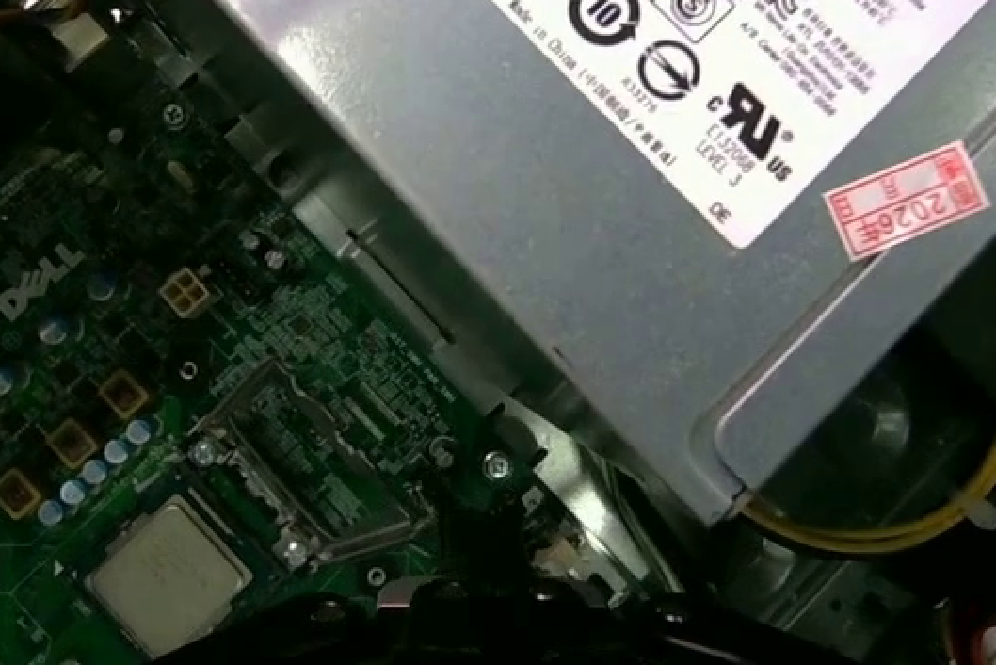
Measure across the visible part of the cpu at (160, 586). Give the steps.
Real span ≈ 3.4 cm
Edges: (118, 623), (220, 536)
Apparent span = √((220 − 118)² + (623 − 536)²) = 134 px
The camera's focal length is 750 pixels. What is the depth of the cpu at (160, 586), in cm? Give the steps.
Distance from the camera = focal length × real span ÷ apparent span = 750 × 3.4 ÷ 134 = 19.0 cm
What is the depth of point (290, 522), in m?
0.198
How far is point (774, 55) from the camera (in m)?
0.071
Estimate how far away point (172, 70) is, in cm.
21.7
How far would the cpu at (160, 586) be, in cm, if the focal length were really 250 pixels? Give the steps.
Distance from the camera = focal length × real span ÷ apparent span = 250 × 3.4 ÷ 134 = 6.3 cm
